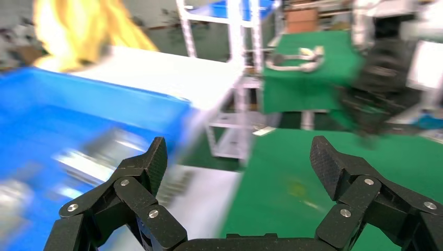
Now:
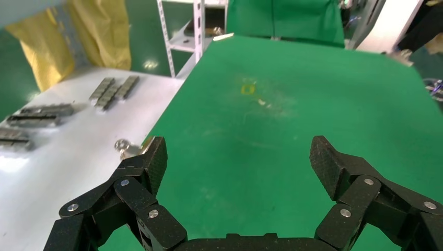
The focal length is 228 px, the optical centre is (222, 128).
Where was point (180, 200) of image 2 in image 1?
out of view
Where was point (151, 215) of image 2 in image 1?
on the gripper
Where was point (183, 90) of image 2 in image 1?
[237, 194]
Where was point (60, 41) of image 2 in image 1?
hidden
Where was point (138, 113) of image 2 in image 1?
[195, 210]
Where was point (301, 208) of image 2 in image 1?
out of view
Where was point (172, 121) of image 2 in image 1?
[232, 230]
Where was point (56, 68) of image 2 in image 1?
hidden
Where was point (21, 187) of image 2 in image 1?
out of view
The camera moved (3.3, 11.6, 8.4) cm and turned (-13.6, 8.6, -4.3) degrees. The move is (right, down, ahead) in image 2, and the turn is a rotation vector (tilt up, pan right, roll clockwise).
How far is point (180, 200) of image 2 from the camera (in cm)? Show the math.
Same point in image 1: out of view, so can't triangulate
Estimated depth ≈ 34.0 cm
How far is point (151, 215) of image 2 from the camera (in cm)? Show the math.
Same point in image 1: it moves with the camera, so can't triangulate
Estimated depth ≈ 8.5 cm
